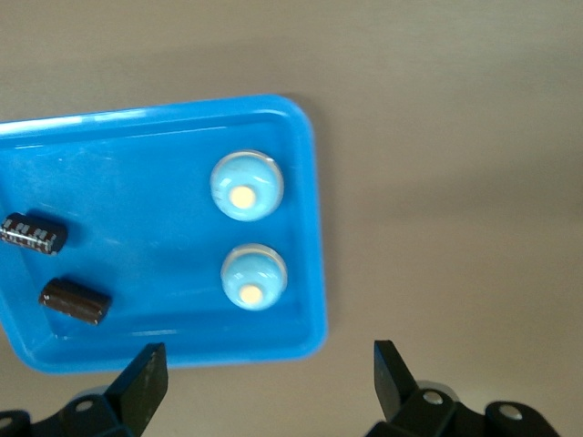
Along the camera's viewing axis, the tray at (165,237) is 354 millimetres out.
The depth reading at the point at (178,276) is 369 millimetres.
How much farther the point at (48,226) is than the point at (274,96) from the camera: 57 millimetres.
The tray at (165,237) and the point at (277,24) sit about 223 millimetres from each other.
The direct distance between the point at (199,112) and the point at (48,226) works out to 193 millimetres.
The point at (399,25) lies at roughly 288 millimetres from the camera.
